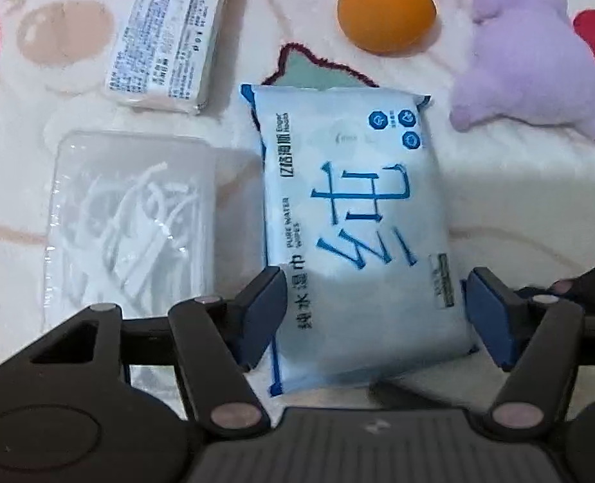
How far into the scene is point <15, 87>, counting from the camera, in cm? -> 17.6 centimeters from the camera.
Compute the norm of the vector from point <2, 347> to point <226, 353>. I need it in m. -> Just about 0.122 meters.
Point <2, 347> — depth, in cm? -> Close to 15.3 centimeters.
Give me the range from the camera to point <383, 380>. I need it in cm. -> That's 17.8 centimeters.
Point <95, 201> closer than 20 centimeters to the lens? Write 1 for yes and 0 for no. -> 1
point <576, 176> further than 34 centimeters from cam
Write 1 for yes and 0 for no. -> 0
